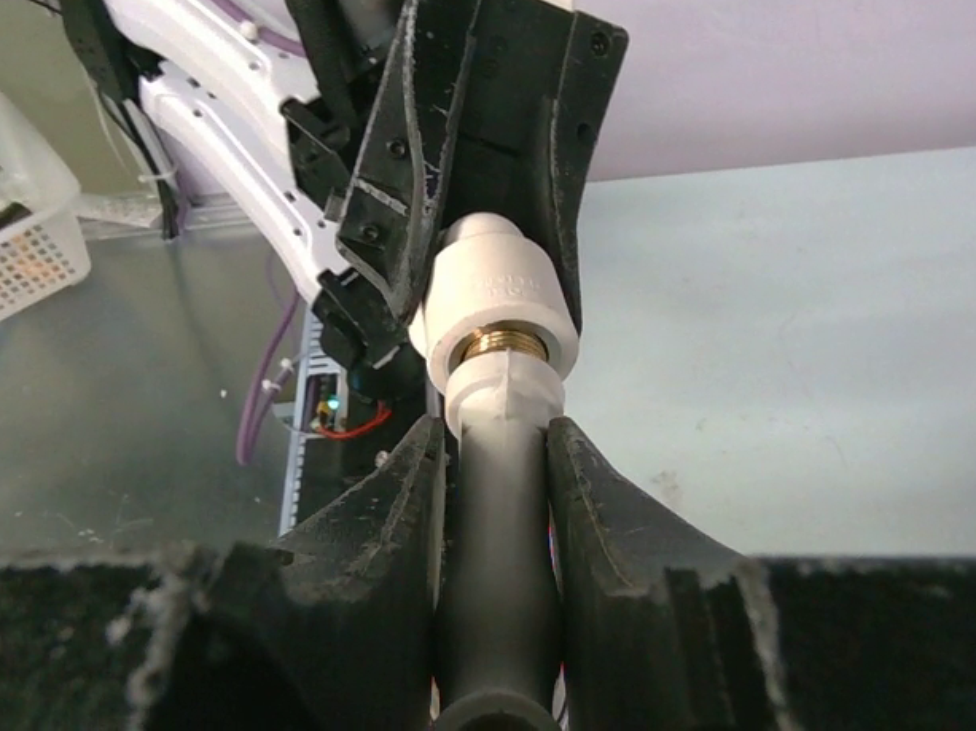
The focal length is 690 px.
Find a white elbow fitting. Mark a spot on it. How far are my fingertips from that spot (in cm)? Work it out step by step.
Where the fingertips would meet: at (495, 432), depth ~ 14.9 cm
White elbow fitting: at (495, 292), depth ~ 15.7 cm
Forward = object depth - fingertip depth = 15.7 - 14.9 = 0.8 cm
Right of the fingertips ~ 0.0 cm
Down from the fingertips ~ -3.1 cm
Distance = sqrt(forward**2 + right**2 + down**2) = sqrt(0.8**2 + 0.0**2 + (-3.1)**2) = 3.2 cm
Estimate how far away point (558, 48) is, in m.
0.232
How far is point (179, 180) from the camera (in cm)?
77.9
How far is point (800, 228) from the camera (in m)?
0.731
